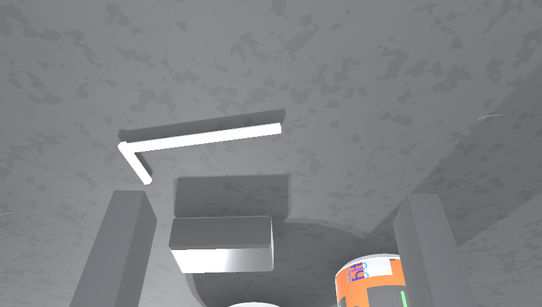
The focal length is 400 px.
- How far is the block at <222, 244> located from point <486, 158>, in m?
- Approximately 0.122m.
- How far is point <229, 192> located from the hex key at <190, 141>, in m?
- Approximately 0.041m.
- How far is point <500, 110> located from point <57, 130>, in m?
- Approximately 0.165m.
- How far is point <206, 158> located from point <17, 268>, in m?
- Approximately 0.167m.
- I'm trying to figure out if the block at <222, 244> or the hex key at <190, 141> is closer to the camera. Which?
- The hex key.
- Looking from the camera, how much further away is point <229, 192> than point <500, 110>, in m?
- Approximately 0.039m.
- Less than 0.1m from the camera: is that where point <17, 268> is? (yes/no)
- No.
